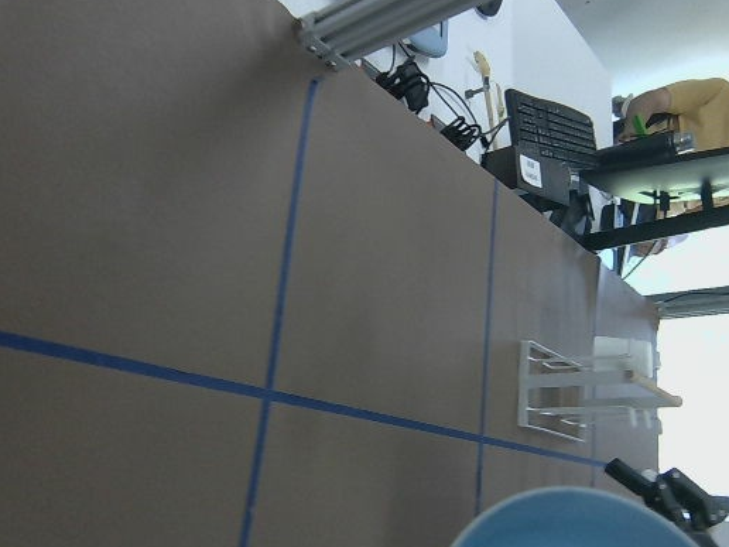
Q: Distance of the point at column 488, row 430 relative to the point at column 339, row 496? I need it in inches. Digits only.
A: 12.3
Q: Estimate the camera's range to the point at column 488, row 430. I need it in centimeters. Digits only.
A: 90.7
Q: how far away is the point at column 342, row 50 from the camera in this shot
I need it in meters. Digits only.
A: 0.711
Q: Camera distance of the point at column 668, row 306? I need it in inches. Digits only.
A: 61.4
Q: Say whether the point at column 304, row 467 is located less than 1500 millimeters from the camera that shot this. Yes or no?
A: Yes
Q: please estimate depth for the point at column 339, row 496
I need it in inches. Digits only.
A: 26.1
